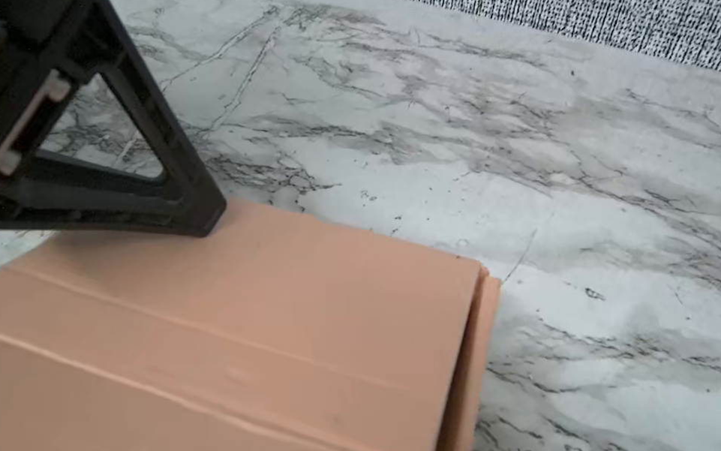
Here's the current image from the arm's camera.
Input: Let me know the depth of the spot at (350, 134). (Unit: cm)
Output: Around 32.4 centimetres.
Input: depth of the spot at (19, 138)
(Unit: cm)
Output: The depth is 13.1 centimetres.
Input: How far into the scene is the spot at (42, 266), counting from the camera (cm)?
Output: I'd estimate 15.3 centimetres.
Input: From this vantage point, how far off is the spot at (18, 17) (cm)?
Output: It's roughly 10.9 centimetres from the lens.
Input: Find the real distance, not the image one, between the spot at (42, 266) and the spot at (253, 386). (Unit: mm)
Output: ~79 millimetres
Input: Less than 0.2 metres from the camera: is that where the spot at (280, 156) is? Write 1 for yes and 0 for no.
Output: 0
